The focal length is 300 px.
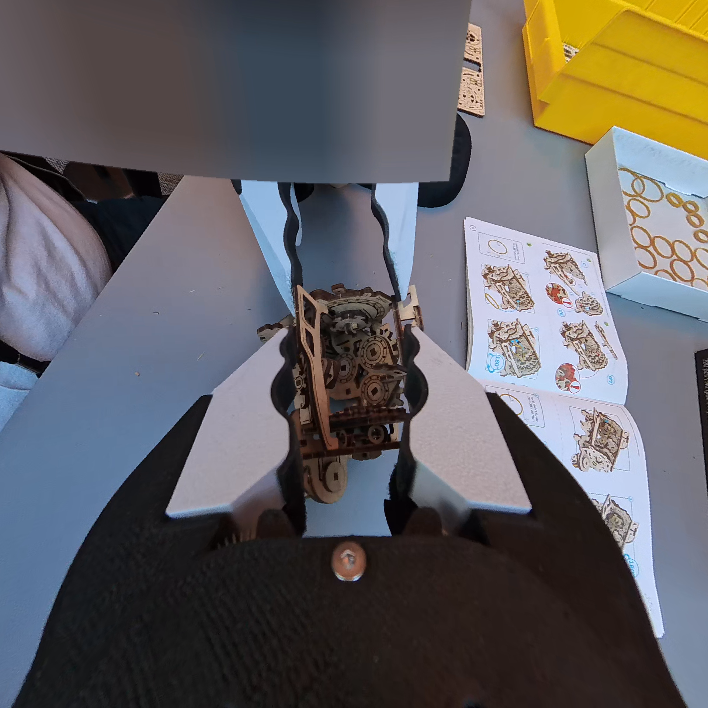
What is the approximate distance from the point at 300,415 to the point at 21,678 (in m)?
0.170

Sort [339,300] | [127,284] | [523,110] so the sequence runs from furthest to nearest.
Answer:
[523,110], [127,284], [339,300]

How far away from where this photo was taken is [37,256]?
0.213 m

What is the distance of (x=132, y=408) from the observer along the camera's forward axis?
17.4 centimetres

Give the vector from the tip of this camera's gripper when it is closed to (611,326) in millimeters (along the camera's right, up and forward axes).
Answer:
(229, 11, 109)

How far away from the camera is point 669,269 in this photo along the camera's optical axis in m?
0.310

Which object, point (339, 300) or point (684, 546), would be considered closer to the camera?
point (339, 300)

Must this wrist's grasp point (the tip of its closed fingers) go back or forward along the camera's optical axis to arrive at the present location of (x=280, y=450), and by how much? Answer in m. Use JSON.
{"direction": "back", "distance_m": 0.079}

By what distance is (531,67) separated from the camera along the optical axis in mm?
357

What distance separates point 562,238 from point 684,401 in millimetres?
180

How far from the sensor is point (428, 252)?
0.255 m

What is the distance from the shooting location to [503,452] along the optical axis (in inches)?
2.89

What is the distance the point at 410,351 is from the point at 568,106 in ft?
1.257

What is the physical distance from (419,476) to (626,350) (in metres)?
0.301

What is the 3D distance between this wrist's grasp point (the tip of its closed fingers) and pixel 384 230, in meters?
0.051

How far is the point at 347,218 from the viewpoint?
24.8 centimetres

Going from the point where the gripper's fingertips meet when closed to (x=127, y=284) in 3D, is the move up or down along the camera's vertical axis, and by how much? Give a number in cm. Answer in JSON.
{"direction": "up", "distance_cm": 3.2}

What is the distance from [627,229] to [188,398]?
38.7 cm

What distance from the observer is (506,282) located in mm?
254

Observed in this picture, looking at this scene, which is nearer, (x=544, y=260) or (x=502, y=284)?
(x=502, y=284)

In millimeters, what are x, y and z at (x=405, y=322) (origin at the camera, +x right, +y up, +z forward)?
(27, 17, 156)

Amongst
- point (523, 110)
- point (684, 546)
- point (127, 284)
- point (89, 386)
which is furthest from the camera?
point (523, 110)

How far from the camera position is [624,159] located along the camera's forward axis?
0.339 meters

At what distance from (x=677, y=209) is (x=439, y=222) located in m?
0.314

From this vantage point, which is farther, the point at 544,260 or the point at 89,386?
the point at 544,260

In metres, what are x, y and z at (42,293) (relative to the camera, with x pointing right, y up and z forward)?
(-0.219, 0.043, 0.209)

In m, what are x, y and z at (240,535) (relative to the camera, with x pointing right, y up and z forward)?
(-0.025, -0.040, 0.066)
